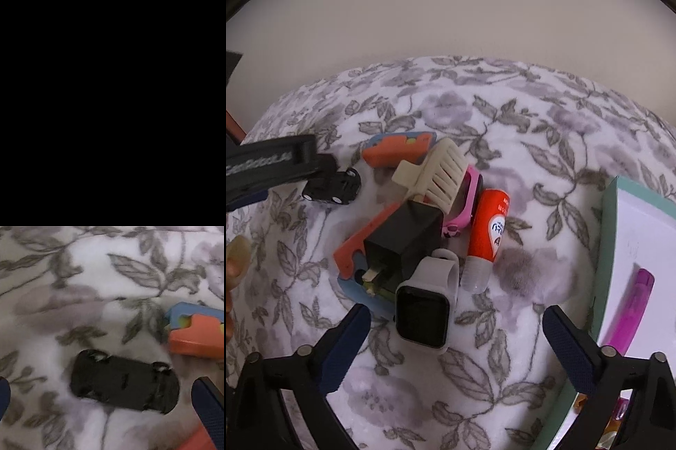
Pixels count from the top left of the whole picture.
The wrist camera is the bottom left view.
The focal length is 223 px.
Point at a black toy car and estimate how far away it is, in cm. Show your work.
Position in the image: (124, 386)
Edges: (120, 408), (130, 358)
Span in pixels = √((130 - 120)² + (408 - 358)²) = 51 px
True span ≈ 3.4 cm
Depth = focal length · true span / span in pixels = 223 · 3.4 / 51 = 14.9 cm
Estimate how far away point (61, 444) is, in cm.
14.2
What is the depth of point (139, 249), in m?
0.206
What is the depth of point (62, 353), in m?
0.169
